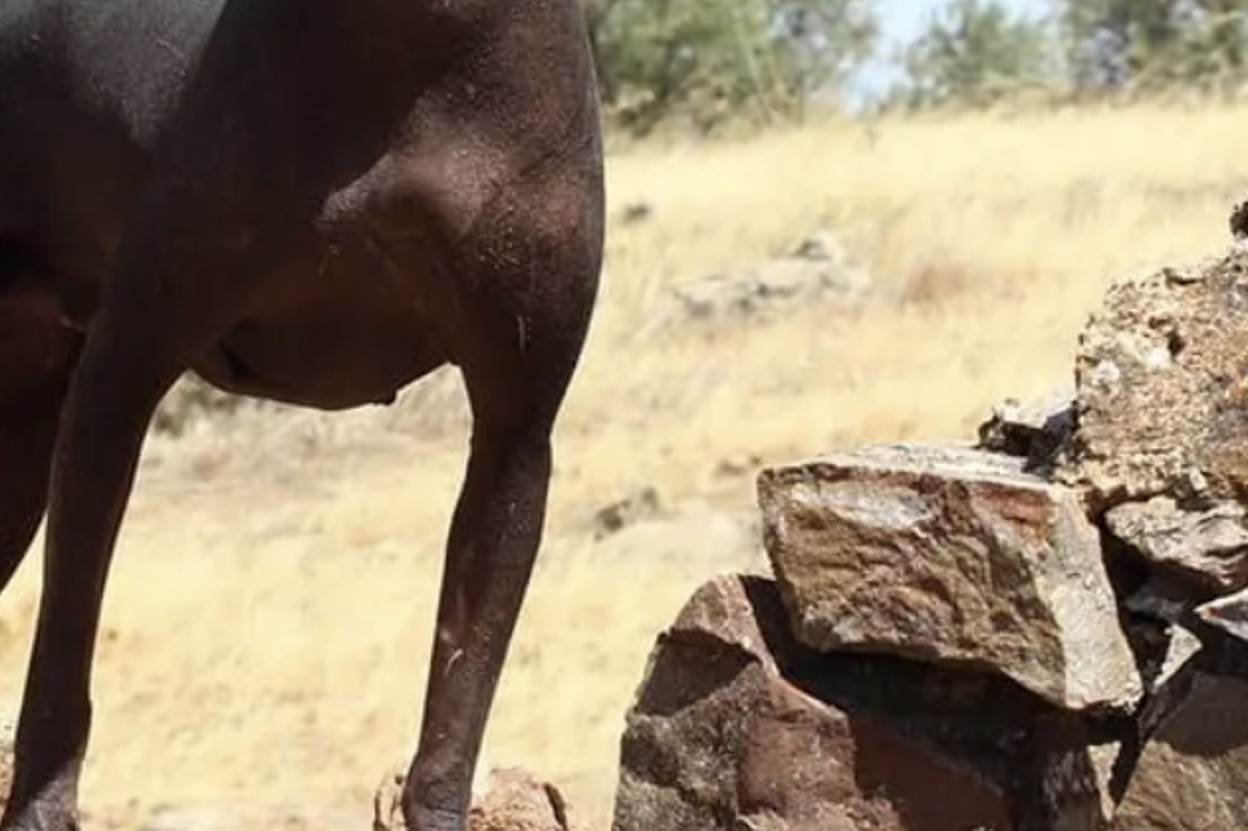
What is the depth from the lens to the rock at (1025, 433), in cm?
505.1
